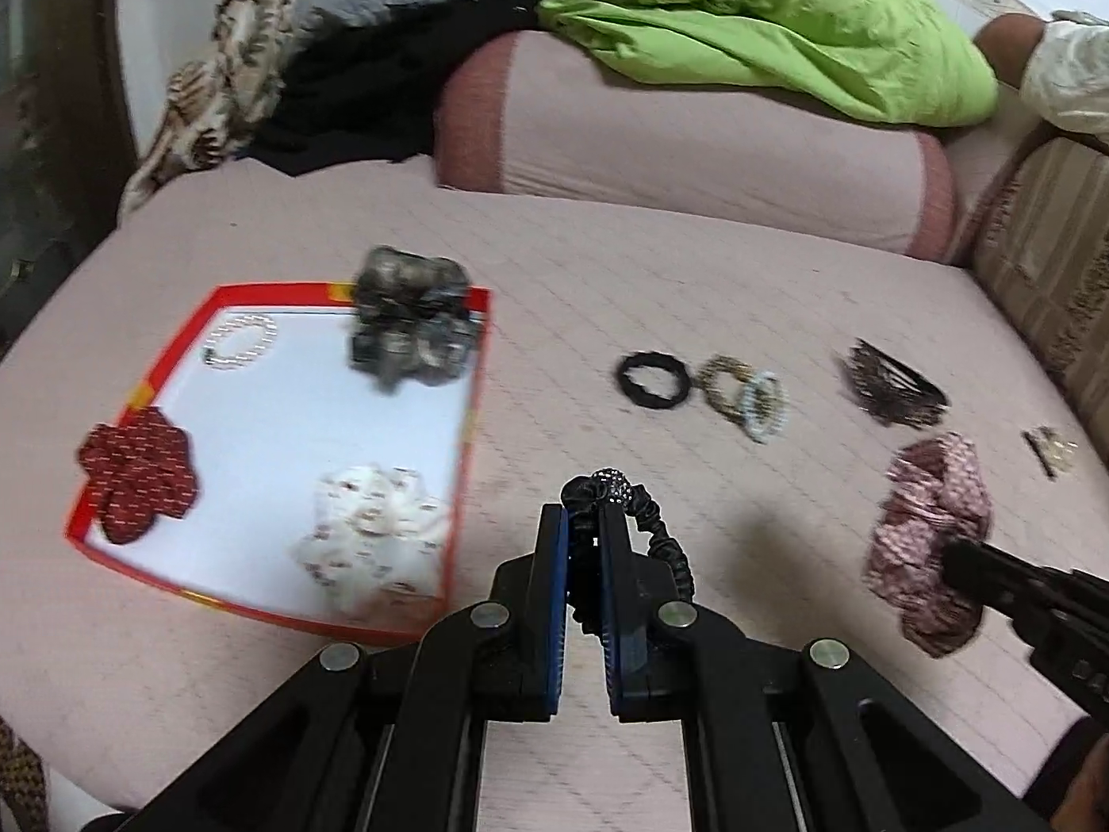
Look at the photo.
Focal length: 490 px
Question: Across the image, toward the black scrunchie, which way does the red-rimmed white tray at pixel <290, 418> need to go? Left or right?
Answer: right

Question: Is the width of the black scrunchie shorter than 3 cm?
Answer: no

